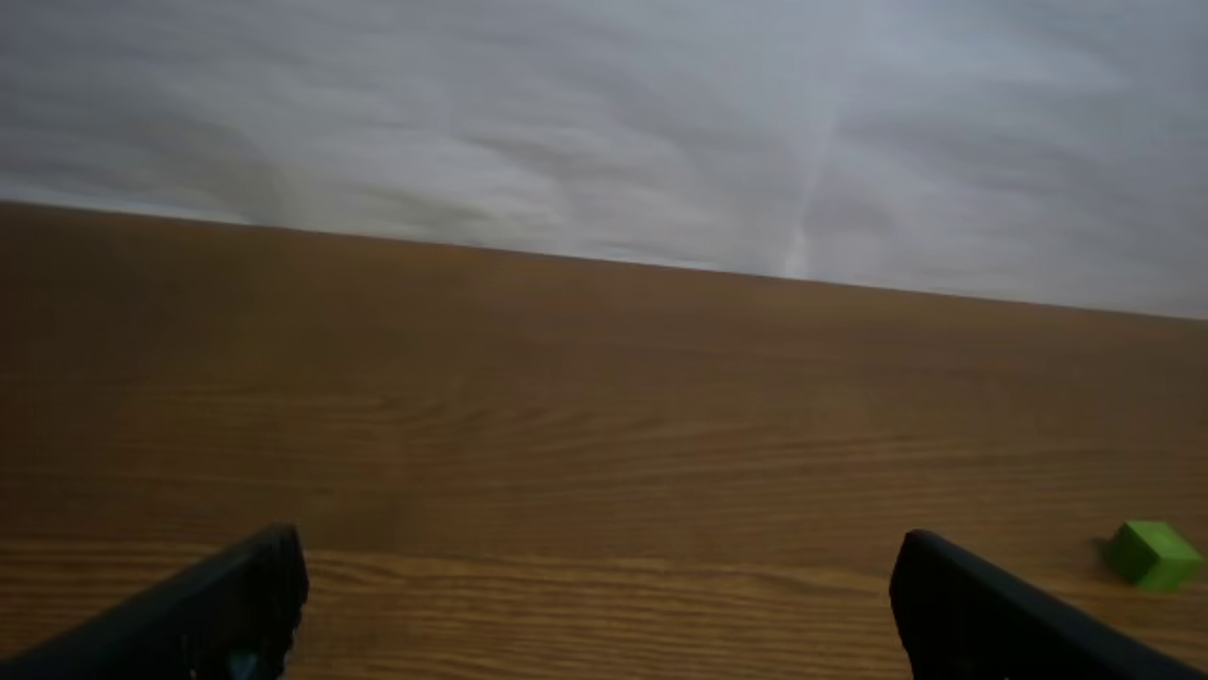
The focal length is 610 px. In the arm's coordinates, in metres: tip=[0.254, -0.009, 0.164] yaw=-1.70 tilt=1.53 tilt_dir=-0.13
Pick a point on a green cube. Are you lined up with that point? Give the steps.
Green cube: at (1152, 556)
Spot straight below the gripper: below the picture
Gap right in the picture ~ 0.321 m
Gap up in the picture ~ 0.191 m
Picture right, in the arm's axes = (cos(yaw), sin(yaw)) = (cos(-1.70), sin(-1.70)) = (-0.129, -0.992)
Picture up, in the arm's axes = (-sin(yaw), cos(yaw)) = (0.992, -0.129)
Move = gap right * picture right + gap up * picture up = 0.321 * (-0.129, -0.992) + 0.191 * (0.992, -0.129) = (0.148, -0.343) m
New position = tip + move = (0.254, -0.009) + (0.148, -0.343) = (0.402, -0.352) m
Distance to move = sqrt(0.148**2 + (-0.343)**2) = 0.374 m
Lined up (within 0.02 m)? 0.374 >= 0.02, so no
